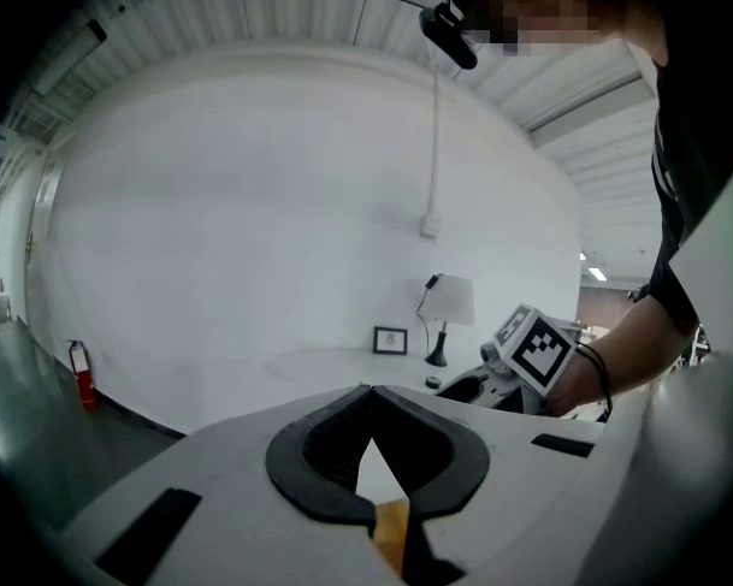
Tell me the distance from the viewpoint to the spot at pixel <386, 191>.
That's 73.9 centimeters.
Compute the depth of the spot at pixel <218, 307> in camera coordinates.
About 62.5 centimeters from the camera.
Does the camera see the spot at pixel <315, 160> at a greater distance than the spot at pixel <377, 372>? (Y/N)
Y
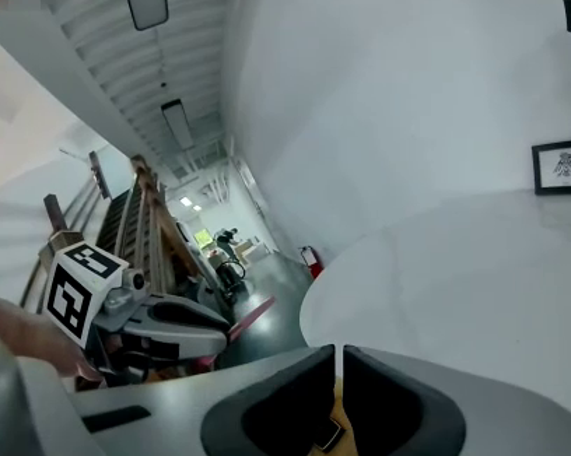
Tell me the distance from the viewpoint to the spot at pixel <269, 267>.
That's 387.6 centimeters.
Compute the depth of the spot at pixel <301, 242> in camera coordinates.
About 239.8 centimeters from the camera.
Does the camera see the spot at pixel <248, 65> at a greater distance than the spot at pixel <507, 91>? (Y/N)
Y
